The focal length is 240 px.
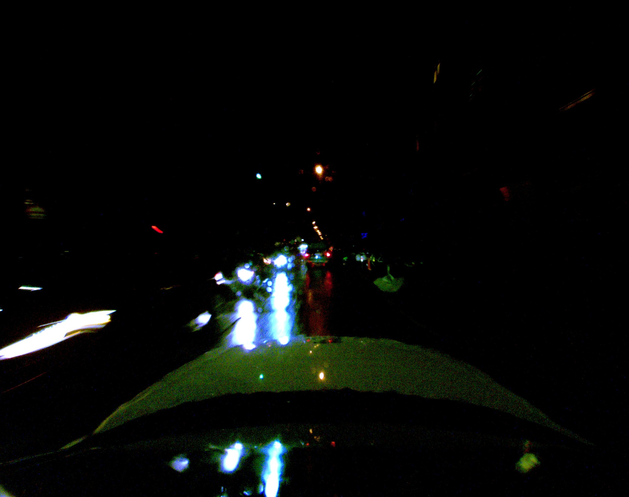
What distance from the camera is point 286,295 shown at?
7034 mm

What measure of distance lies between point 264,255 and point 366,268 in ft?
20.3

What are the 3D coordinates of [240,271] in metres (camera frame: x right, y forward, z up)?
(-2.56, 7.71, -0.80)

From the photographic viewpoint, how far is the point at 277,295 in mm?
6876

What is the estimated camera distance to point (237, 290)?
24.7 feet

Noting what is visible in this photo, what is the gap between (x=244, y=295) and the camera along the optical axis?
7.06 metres

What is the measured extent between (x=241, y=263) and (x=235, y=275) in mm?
437

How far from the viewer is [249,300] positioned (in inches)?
253

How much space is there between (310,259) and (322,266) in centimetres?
98

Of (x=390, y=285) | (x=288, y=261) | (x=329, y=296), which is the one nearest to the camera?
(x=329, y=296)

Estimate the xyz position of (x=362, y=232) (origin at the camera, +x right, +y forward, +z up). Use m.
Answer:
(8.99, 48.20, 2.97)

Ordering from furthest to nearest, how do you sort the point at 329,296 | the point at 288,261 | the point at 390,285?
the point at 288,261 → the point at 390,285 → the point at 329,296

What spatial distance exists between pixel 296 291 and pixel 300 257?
9.32 m

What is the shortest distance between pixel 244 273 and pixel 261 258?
1345mm

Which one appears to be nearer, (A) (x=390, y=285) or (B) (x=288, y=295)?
(B) (x=288, y=295)

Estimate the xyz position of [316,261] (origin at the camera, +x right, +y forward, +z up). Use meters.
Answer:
(-0.19, 16.61, -0.99)

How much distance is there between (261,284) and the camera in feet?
28.5

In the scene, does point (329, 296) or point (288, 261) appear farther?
point (288, 261)

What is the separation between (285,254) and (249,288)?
6.85m

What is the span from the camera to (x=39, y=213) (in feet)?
46.0

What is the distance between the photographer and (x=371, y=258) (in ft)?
47.9

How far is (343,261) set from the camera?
16731 mm
